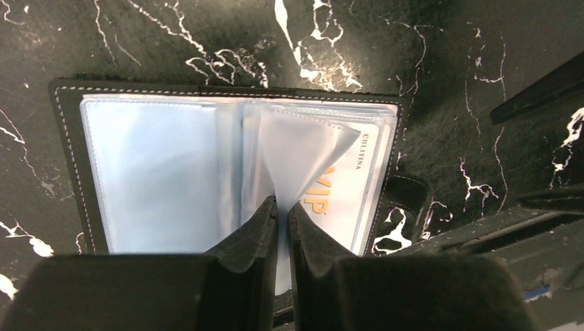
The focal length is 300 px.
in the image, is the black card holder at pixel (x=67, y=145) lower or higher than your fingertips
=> The black card holder at pixel (x=67, y=145) is higher in the image.
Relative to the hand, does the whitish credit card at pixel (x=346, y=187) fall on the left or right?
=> Hmm, right.
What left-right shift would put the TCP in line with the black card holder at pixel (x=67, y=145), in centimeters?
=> Best guess: 10 cm left.
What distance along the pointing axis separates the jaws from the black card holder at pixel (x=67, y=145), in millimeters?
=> 12 mm.
